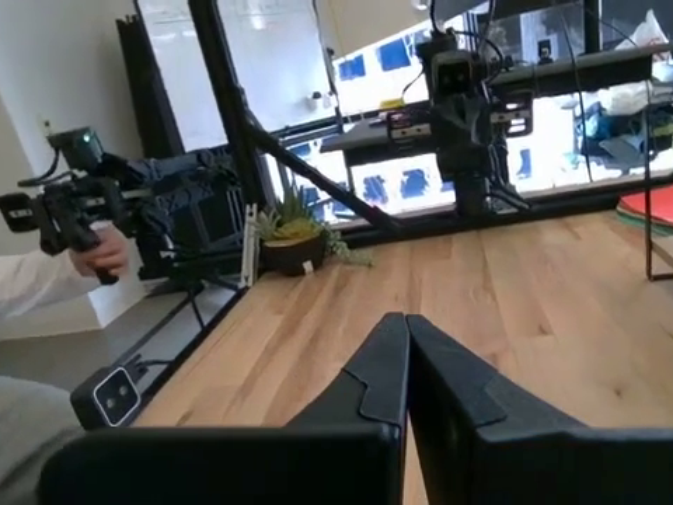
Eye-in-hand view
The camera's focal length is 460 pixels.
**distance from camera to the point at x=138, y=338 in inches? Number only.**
89.6

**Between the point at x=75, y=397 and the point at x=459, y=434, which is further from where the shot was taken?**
point at x=75, y=397

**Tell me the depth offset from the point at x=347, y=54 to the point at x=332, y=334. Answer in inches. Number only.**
-110.0

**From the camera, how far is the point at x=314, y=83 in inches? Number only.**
129.3

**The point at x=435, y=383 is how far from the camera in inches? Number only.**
2.9

